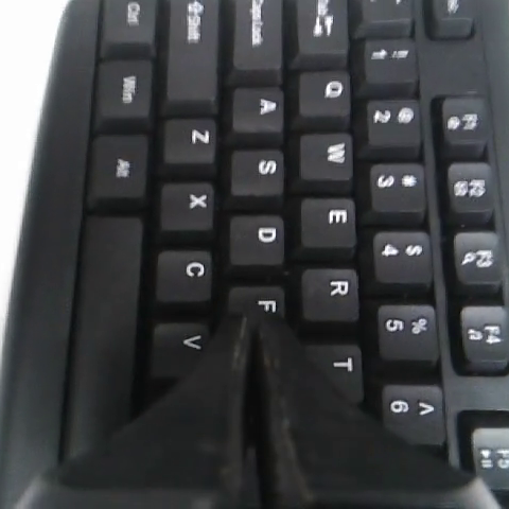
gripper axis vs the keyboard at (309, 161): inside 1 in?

No.

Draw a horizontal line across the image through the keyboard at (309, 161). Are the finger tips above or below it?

Below.

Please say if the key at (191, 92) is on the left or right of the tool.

Left.

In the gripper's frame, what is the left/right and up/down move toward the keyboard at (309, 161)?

1.6 cm to the right / 4.2 cm up.

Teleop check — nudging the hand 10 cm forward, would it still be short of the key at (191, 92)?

No.

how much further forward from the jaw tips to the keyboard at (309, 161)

4.0 cm.

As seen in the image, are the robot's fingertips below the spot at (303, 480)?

No.

